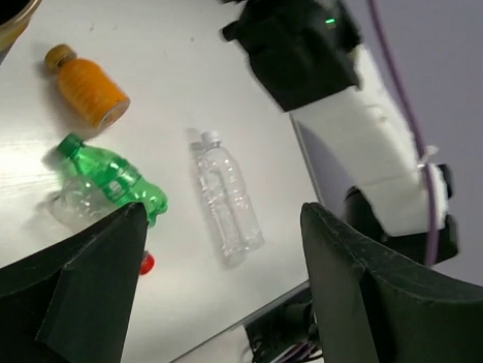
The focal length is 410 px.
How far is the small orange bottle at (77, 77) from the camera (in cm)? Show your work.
Physical size: about 12.1 cm
Edges: (52, 50), (116, 119)
Size in the image = sqrt((116 - 52)^2 + (119 - 50)^2) = 94 px
Depth = focal length * physical size / size in the image = 410 * 12.1 / 94 = 52.8 cm
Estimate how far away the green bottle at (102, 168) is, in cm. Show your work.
Physical size: about 15.4 cm
Edges: (65, 138), (159, 213)
Size in the image = sqrt((159 - 65)^2 + (213 - 138)^2) = 120 px
Depth = focal length * physical size / size in the image = 410 * 15.4 / 120 = 52.6 cm
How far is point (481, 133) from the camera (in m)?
0.73
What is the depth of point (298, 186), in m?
0.88
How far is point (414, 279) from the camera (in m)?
0.08
